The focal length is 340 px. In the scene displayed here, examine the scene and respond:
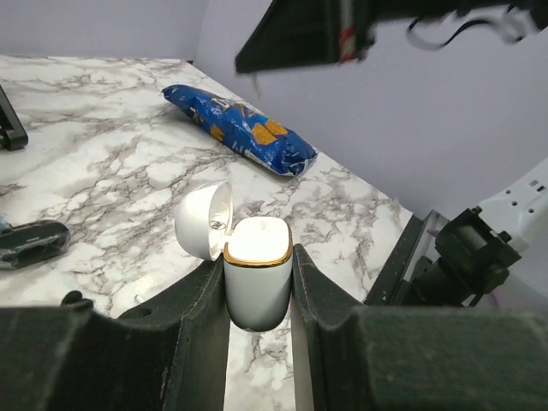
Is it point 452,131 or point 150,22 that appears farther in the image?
point 150,22

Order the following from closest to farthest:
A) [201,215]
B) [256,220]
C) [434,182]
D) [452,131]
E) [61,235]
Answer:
1. [201,215]
2. [256,220]
3. [61,235]
4. [452,131]
5. [434,182]

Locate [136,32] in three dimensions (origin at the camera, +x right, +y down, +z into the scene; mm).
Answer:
(-314, -399, 747)

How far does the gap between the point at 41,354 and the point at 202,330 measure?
5.0 cm

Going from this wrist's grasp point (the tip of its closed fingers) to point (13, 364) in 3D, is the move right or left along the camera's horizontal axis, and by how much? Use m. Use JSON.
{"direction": "left", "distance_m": 0.018}

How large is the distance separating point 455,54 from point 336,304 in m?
0.698

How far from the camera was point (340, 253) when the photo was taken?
509 millimetres

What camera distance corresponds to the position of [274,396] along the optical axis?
0.303 meters

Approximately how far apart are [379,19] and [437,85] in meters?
0.515

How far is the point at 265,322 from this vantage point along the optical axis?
10.5cm

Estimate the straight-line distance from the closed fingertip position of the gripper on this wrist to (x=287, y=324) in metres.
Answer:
0.247

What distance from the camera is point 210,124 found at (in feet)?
1.957

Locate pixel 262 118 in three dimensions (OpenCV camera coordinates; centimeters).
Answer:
(-2.9, -18.9, 69.8)

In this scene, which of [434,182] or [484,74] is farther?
[434,182]

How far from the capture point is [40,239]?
304 millimetres

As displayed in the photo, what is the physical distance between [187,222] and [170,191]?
1.255ft

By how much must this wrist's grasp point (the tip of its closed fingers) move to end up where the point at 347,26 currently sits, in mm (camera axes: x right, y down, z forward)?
(50, -133, 58)

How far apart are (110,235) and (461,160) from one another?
65.1 cm

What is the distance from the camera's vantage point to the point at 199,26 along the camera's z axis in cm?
87.8

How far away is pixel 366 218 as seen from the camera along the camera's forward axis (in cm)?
62.0

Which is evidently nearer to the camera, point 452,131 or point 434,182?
point 452,131

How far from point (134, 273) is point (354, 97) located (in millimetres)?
598

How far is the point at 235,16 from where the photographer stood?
0.829 m

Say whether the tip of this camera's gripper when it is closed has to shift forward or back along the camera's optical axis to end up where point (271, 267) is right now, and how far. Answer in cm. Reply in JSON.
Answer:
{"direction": "back", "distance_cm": 4.8}

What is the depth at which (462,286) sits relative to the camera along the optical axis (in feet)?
1.431

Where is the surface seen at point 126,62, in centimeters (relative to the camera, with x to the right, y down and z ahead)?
(-33.2, -32.5, 73.6)

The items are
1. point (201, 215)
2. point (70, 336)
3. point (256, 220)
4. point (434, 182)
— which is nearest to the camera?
point (70, 336)
